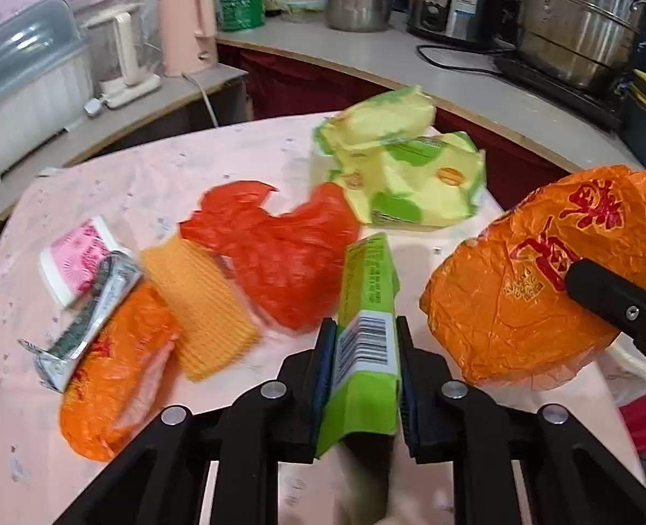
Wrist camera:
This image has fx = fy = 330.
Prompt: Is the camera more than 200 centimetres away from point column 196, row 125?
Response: No.

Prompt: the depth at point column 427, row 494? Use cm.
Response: 16.8 centimetres.

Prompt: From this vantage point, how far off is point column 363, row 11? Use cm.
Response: 63.9 centimetres.

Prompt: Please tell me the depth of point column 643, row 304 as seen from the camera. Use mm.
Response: 75 millimetres.

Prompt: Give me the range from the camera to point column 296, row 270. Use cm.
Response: 21.6 centimetres.

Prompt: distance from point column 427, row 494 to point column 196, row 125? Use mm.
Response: 737 millimetres.

